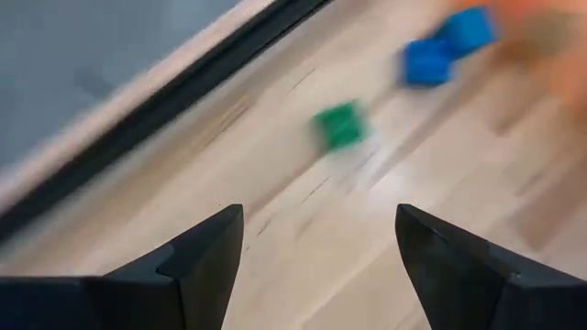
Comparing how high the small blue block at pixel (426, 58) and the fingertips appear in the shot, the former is higher.
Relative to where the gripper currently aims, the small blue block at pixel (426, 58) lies 90 mm to the right and 57 mm up.
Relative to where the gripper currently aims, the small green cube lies 23 mm to the right and 10 mm up.
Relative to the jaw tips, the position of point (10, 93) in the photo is higher.
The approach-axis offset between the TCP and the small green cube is 119 mm.
